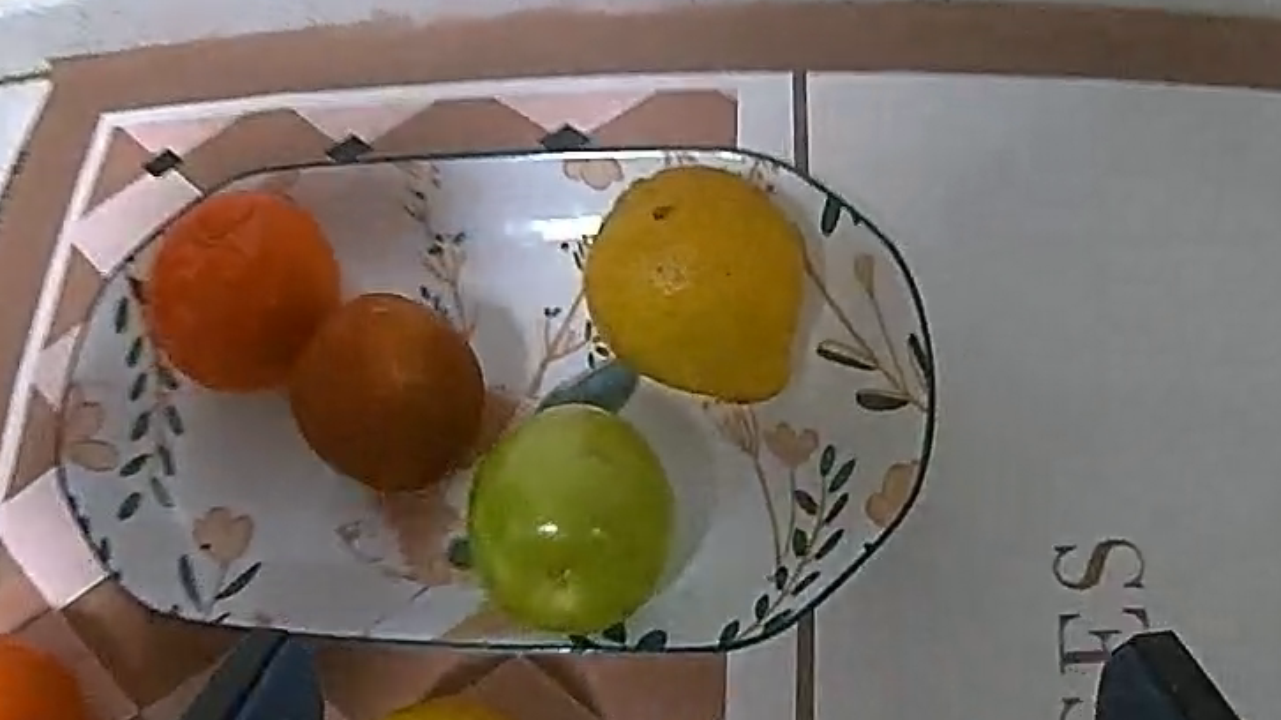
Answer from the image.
Query: If the robot shifts sideways to the camera's right, does it go toward or away from the floral oval plate @ (x=870, y=420)?
Result: Toward
Query: Would turning the camera right reduce the error in centring the floral oval plate @ (x=870, y=420)?
Result: Yes
